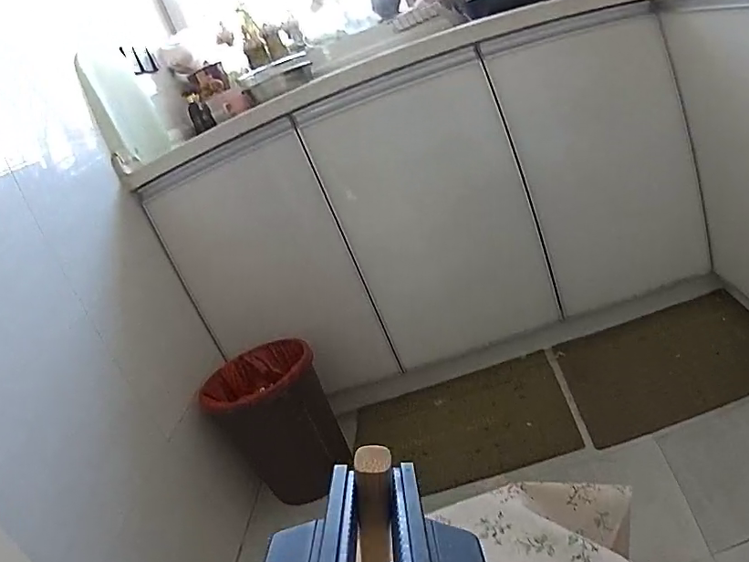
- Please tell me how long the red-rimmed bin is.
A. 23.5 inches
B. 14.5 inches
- B
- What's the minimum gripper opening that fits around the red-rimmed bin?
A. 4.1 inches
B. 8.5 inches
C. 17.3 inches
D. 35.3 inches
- B
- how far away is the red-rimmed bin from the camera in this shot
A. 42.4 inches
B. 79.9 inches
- A
